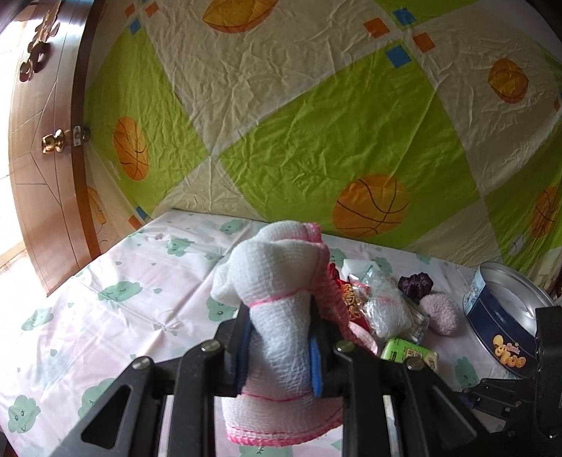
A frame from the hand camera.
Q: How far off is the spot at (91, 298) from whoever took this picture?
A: 22.4 cm
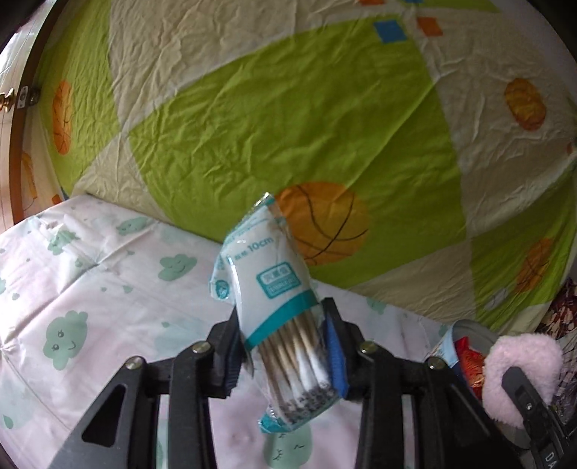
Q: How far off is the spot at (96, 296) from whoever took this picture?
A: 17.0 cm
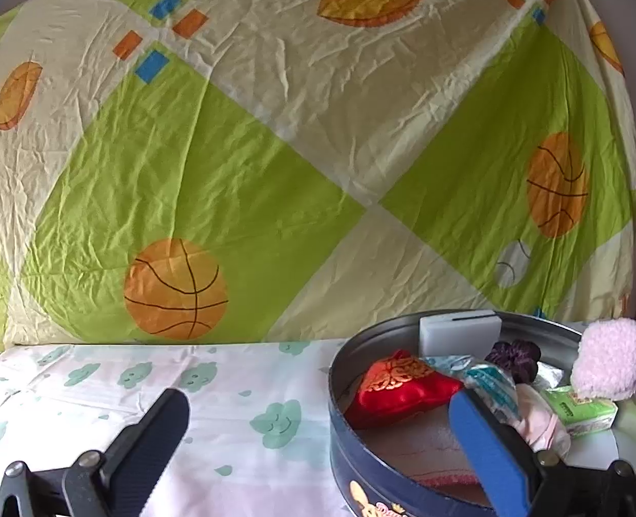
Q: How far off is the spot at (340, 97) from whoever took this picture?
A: 32.1 cm
